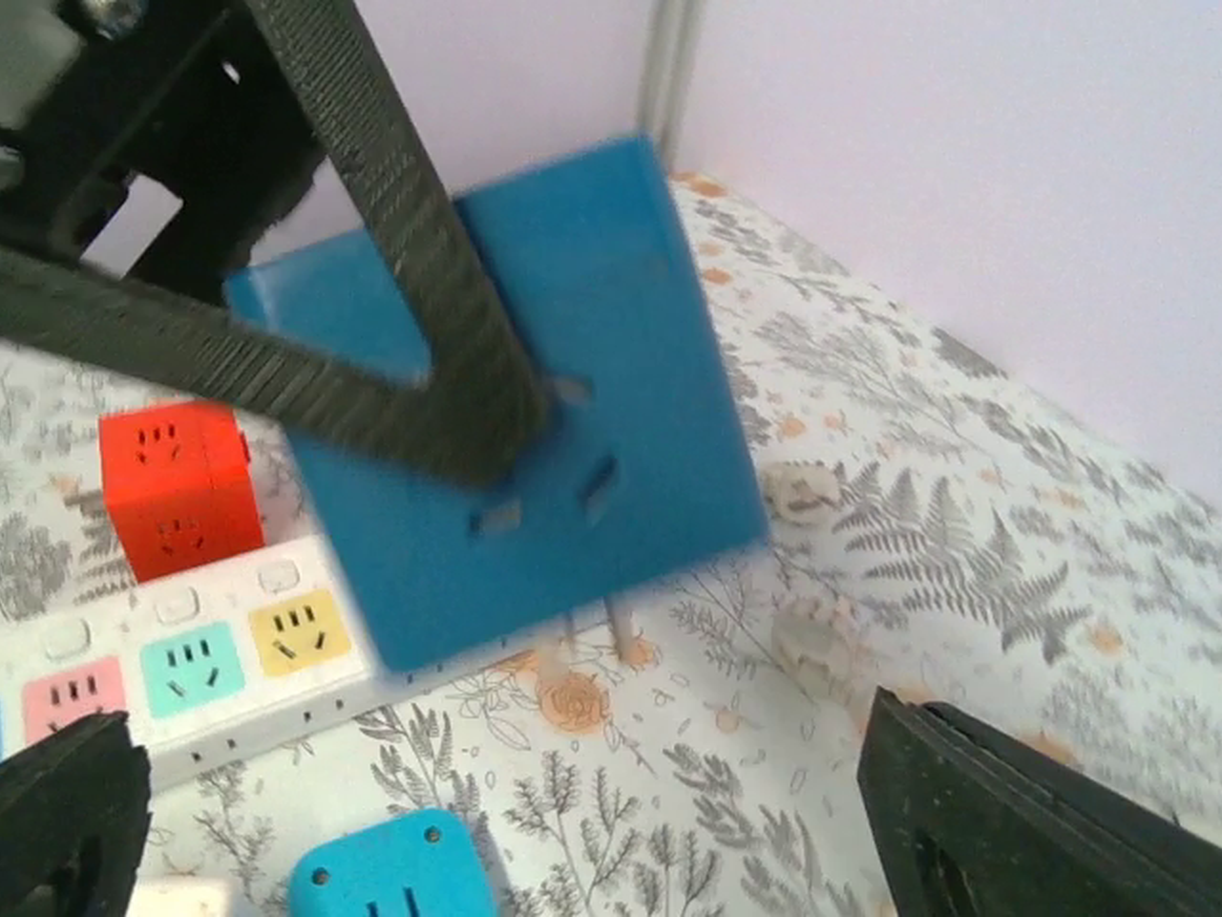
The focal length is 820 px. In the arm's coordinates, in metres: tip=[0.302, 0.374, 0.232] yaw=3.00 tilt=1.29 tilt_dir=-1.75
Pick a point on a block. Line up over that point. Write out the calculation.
Block: at (533, 440)
Where the gripper would land: below the picture
Error right in the picture ≈ 0.000 m
Error up in the picture ≈ 0.030 m
Picture right, in the arm's axes = (cos(yaw), sin(yaw)) = (cos(3.00), sin(3.00)) = (-0.990, 0.141)
Picture up, in the arm's axes = (-sin(yaw), cos(yaw)) = (-0.141, -0.990)
Move = error right × picture right + error up × picture up = 0.000 × (-0.990, 0.141) + 0.030 × (-0.141, -0.990) = (-0.004, -0.030) m
New position = tip + move = (0.302, 0.374) + (-0.004, -0.030) = (0.298, 0.344) m
Length of the move = √((-0.004)² + (-0.030)²) = 0.030 m
Lined up before moving (within 0.02 m)? 0.030 ≥ 0.02, so no
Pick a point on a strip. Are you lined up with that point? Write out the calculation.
Strip: at (130, 677)
Where the gripper would land: below the picture
Error right in the picture ≈ -0.130 m
Error up in the picture ≈ 0.126 m
Picture right, in the arm's axes = (cos(yaw), sin(yaw)) = (cos(3.00), sin(3.00)) = (-0.990, 0.141)
Picture up, in the arm's axes = (-sin(yaw), cos(yaw)) = (-0.141, -0.990)
Move = error right × picture right + error up × picture up = -0.130 × (-0.990, 0.141) + 0.126 × (-0.141, -0.990) = (0.111, -0.143) m
New position = tip + move = (0.302, 0.374) + (0.111, -0.143) = (0.413, 0.231) m
Length of the move = √(0.111² + (-0.143)²) = 0.181 m
Lined up (within 0.02 m)? 0.181 ≥ 0.02, so no
